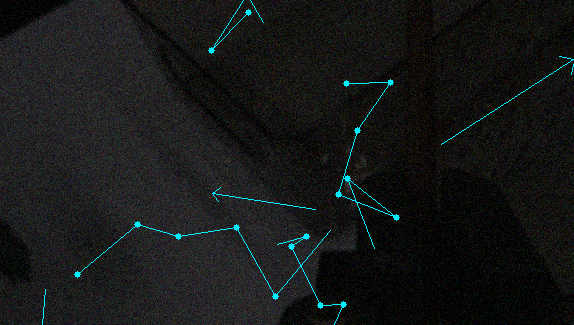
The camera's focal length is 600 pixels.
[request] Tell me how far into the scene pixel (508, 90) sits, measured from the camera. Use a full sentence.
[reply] Pixel (508, 90) has a depth from the camera of 23.1 cm.
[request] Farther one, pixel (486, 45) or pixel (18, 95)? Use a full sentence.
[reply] Of pixel (486, 45) and pixel (18, 95), the camera is farther from pixel (18, 95).
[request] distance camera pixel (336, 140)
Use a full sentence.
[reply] Pixel (336, 140) is at a depth of 23.9 cm.
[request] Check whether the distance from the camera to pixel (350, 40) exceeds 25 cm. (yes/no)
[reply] yes
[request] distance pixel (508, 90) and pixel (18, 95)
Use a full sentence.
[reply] The distance of pixel (508, 90) from pixel (18, 95) is about 31.3 cm.
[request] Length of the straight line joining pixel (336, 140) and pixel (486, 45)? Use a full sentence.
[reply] Pixel (336, 140) and pixel (486, 45) sit about 8.8 cm from each other.
